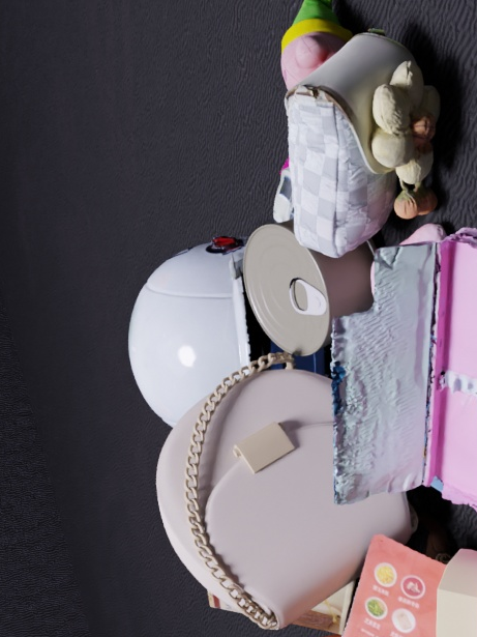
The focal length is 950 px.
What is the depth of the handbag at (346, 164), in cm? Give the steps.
Endpoints: (362, 33), (332, 258)
Actual size ≈ 18.7 cm
Size in pixels = √((362 − 332)² + (258 − 33)²) = 227 px
Distance from the camera = focal length × actual size ÷ size in pixels = 950 × 18.7 ÷ 227 = 78.3 cm
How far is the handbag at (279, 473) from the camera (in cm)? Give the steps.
Endpoints: (203, 399), (340, 590)
Actual size ≈ 21.4 cm
Size in pixels = √((340 − 203)² + (590 − 399)²) = 235 px
Distance from the camera = focal length × actual size ÷ size in pixels = 950 × 21.4 ÷ 235 = 86.5 cm
